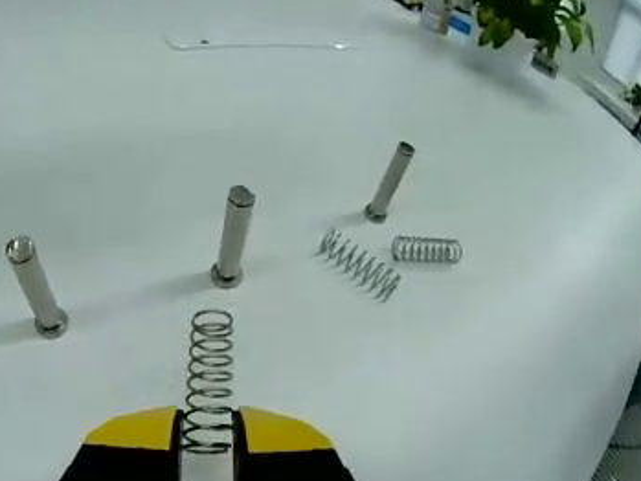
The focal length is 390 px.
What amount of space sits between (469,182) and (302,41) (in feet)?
1.09

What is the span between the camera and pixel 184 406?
14.8cm

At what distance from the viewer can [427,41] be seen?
31.40 inches

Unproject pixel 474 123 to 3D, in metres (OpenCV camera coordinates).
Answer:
(0.215, -0.150, 0.479)

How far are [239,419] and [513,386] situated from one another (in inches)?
7.31

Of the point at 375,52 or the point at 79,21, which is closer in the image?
the point at 79,21

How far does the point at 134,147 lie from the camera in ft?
0.83

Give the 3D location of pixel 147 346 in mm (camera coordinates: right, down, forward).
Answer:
(-77, 50, 161)

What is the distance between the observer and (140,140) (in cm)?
26.2

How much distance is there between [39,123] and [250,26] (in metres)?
0.39

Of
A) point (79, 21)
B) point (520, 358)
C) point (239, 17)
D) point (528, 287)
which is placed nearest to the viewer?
point (520, 358)

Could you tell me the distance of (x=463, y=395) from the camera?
196 millimetres

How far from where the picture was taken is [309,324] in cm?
19.8

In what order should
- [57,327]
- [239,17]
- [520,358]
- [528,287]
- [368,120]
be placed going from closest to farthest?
[57,327] → [520,358] → [528,287] → [368,120] → [239,17]

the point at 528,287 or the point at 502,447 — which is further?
the point at 528,287

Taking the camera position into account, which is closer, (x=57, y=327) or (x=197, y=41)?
(x=57, y=327)

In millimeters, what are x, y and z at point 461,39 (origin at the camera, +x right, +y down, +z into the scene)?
(459, -575, 999)

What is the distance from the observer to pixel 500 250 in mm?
296

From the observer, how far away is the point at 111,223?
0.20 m

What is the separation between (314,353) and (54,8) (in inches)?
28.01

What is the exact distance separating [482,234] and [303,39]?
1.329 feet

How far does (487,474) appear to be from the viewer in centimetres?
16.6

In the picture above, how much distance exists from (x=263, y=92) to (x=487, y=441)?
348 millimetres
